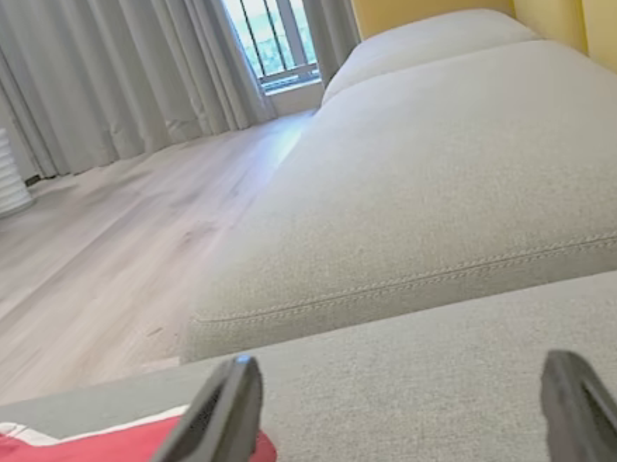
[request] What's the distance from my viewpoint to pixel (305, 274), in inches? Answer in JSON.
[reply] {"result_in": 24.0}
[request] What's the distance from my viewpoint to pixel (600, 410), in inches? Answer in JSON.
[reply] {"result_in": 3.5}
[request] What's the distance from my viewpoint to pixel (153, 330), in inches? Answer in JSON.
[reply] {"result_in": 60.3}
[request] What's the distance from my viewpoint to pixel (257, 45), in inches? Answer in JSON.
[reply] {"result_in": 153.1}
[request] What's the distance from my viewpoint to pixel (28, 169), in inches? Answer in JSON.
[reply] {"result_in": 159.5}
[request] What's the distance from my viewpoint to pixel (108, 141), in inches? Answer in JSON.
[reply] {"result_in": 157.4}
